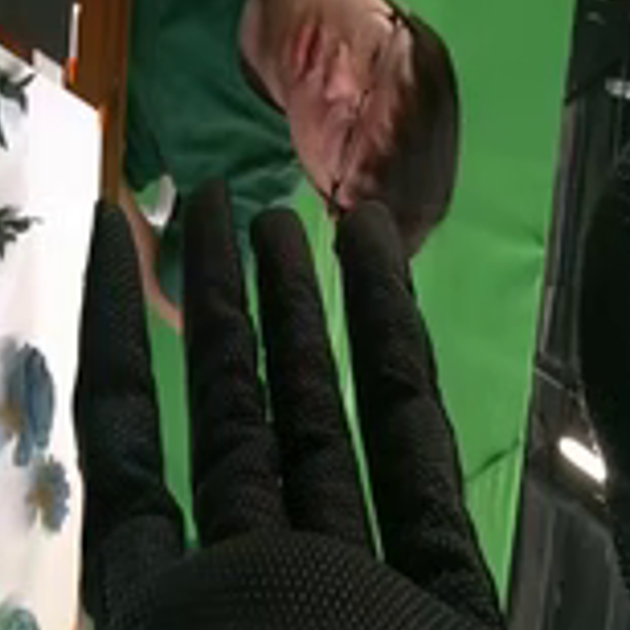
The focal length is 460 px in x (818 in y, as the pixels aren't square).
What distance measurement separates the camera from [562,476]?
2.142 m

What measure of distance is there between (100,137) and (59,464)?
173 millimetres

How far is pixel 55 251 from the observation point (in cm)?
34.9

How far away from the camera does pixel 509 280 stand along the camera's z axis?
1.430 meters

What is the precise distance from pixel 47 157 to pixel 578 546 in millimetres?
2194

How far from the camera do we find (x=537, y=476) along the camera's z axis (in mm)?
2286

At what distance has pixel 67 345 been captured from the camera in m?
0.382

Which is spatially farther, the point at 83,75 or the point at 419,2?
the point at 419,2

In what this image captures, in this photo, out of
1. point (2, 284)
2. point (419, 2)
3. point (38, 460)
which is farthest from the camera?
point (419, 2)

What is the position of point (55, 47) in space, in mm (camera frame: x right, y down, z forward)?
(-190, -110, 327)

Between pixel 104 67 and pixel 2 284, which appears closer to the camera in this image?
pixel 2 284

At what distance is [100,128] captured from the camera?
418mm

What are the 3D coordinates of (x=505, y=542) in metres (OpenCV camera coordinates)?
(0.541, 0.365, 1.341)

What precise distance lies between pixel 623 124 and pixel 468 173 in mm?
1384

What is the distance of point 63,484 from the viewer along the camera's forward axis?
346 millimetres

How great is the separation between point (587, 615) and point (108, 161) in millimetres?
2091

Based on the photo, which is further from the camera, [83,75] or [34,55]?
[83,75]

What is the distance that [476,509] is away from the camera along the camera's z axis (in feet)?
4.393

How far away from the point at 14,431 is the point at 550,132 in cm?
148.1

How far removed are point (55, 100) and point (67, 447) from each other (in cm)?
16.6

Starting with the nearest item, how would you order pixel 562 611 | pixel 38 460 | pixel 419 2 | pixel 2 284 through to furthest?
pixel 2 284 → pixel 38 460 → pixel 419 2 → pixel 562 611

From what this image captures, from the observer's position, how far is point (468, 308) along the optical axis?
1425mm

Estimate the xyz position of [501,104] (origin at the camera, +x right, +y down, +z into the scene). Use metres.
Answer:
(0.555, -0.355, 1.404)
